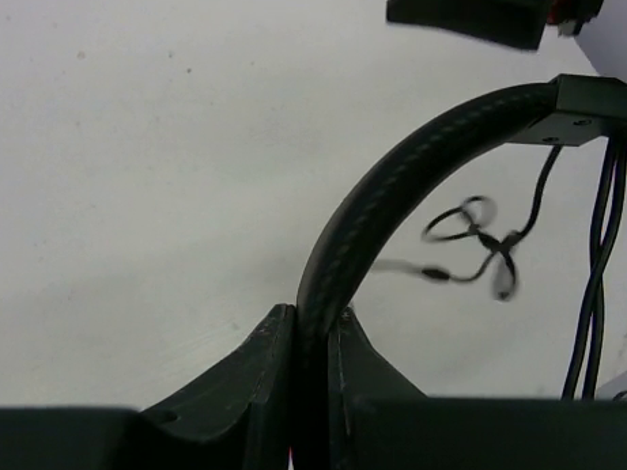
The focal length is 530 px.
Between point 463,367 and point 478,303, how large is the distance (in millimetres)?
71

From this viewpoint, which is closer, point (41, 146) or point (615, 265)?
point (41, 146)

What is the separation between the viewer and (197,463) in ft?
0.15

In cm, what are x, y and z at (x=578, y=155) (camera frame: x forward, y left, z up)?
(65.7, -33.3, 10.0)

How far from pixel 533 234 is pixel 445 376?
0.20 meters

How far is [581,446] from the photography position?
0.104ft

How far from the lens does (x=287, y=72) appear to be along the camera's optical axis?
23.98 inches

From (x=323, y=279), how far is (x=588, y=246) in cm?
57.7

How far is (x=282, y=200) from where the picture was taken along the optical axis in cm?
54.5

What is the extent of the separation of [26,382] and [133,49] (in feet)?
1.15

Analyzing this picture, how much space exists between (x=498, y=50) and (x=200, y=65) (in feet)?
1.26

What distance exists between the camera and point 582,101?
5.43 inches

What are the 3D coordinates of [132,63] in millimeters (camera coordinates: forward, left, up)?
(571, 189, 180)

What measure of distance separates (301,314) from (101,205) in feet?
1.41

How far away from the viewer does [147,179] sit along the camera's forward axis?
1.715 feet

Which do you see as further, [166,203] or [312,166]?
[312,166]

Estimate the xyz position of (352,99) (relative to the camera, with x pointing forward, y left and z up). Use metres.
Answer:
(0.614, -0.046, 0.154)

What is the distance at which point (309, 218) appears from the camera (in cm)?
54.3

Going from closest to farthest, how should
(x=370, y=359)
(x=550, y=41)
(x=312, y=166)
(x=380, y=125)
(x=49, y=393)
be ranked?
(x=370, y=359) → (x=49, y=393) → (x=312, y=166) → (x=380, y=125) → (x=550, y=41)

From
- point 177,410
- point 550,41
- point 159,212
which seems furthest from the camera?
point 550,41

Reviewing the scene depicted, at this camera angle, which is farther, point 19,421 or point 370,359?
point 370,359

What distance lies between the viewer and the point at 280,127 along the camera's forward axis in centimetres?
57.8

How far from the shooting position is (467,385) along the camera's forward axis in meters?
0.51
